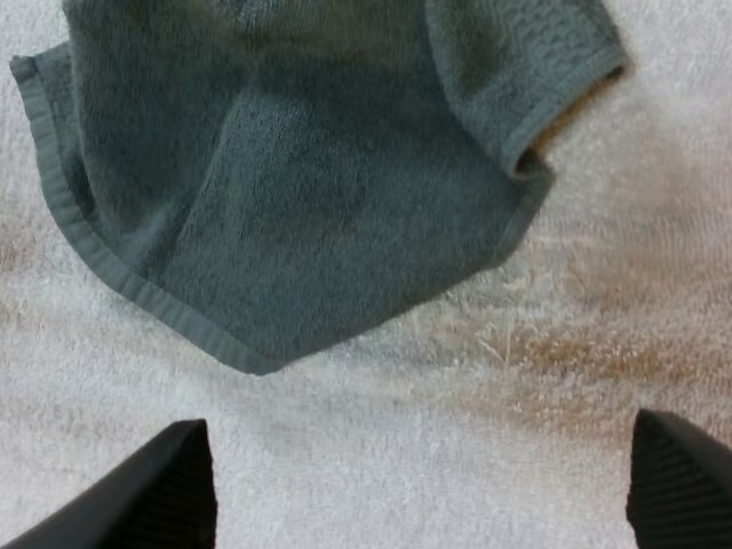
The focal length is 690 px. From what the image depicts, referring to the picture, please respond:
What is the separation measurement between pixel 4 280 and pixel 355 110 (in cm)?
21.4

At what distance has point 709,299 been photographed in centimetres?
29.4

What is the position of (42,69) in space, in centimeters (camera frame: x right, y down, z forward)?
(-18.1, -11.8, 38.3)

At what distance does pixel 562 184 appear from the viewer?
311 mm

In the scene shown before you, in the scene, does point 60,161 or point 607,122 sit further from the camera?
point 60,161

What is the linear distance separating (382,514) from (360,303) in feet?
0.32

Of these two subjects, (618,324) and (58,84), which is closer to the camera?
(618,324)

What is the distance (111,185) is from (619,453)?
10.99 inches

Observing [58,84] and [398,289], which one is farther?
[58,84]

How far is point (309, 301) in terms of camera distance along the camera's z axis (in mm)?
337

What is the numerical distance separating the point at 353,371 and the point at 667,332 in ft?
0.46

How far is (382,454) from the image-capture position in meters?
0.33

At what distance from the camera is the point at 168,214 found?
0.36 meters

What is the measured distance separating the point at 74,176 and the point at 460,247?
0.687 feet

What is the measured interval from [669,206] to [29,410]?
0.33 metres

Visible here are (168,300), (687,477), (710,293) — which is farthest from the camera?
(168,300)

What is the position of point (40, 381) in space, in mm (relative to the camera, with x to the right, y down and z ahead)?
(-177, 51, 372)

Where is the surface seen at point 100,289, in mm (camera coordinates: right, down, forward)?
(-143, 2, 366)

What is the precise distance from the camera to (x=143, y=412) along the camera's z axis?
35.6 cm

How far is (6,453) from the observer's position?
37.5 cm

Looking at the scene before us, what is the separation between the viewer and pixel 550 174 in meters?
0.31

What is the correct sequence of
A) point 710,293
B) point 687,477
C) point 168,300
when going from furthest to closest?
point 168,300
point 710,293
point 687,477

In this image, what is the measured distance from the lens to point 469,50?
1.016 feet
